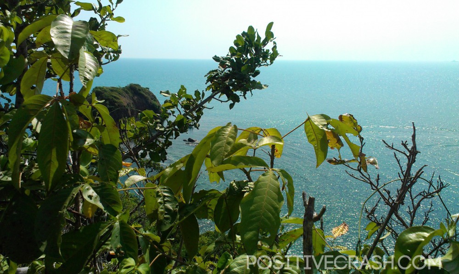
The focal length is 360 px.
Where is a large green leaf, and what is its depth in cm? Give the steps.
Pixel: (19, 130)
Opposite edges: (13, 184), (34, 95)
Size in pixels = √((34 − 13)² + (184 − 95)²) = 91 px
True size ≈ 15.9 cm
Depth = focal length × true size ÷ size in pixels = 360 × 15.9 ÷ 91 = 62.9 cm
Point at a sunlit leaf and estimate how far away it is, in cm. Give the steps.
Pixel: (261, 211)
Opposite edges: (249, 253), (272, 171)
Size in pixels = √((272 − 249)² + (253 − 171)²) = 85 px
True size ≈ 13.7 cm
Depth = focal length × true size ÷ size in pixels = 360 × 13.7 ÷ 85 = 58.0 cm
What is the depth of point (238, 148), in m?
0.722
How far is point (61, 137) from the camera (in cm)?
61.5
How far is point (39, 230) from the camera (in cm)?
62.1
